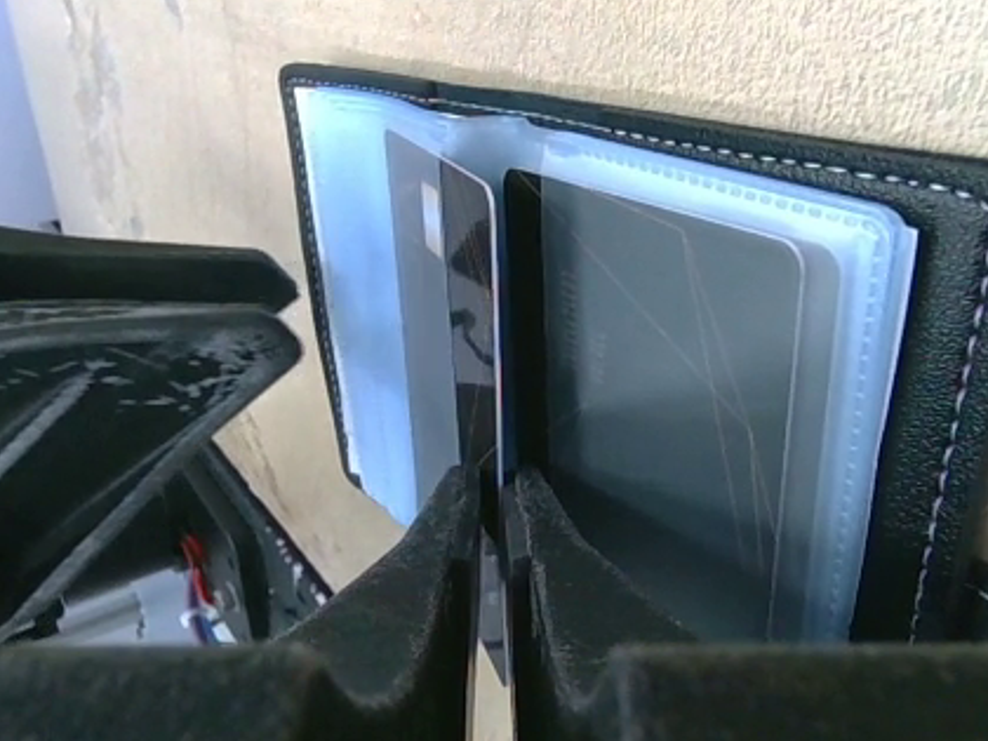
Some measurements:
Say how far the tool tip is from the card holder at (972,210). [millimetres] A rough figure will do.
86
